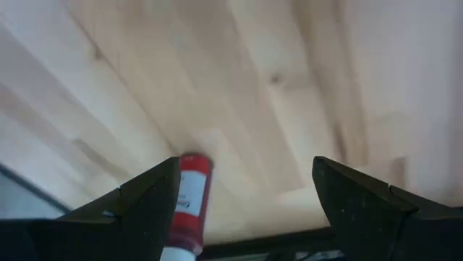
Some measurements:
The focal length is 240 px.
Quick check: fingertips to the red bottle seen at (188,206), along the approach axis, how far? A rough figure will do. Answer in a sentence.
Ignoring sideways offset, the red bottle seen at (188,206) is ahead of the fingertips along the tool axis by 0.05m.
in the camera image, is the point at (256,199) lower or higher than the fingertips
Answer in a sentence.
In the camera image, the point at (256,199) appears lower than the fingertips.
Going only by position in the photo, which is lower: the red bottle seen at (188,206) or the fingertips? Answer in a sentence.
In the photo, the red bottle seen at (188,206) appears lower than the fingertips.
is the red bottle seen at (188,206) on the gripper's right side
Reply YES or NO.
NO
